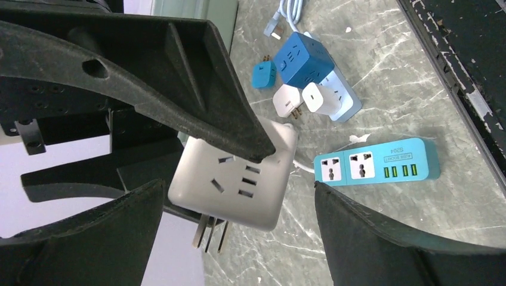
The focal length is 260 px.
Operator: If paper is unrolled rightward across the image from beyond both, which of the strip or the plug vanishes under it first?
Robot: The plug.
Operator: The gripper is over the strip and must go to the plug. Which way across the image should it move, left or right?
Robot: Left.
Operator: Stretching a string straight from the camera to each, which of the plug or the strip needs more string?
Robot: The strip.
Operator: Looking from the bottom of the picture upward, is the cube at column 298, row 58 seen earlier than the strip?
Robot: No.
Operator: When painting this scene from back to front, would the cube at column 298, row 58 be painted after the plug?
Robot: No.
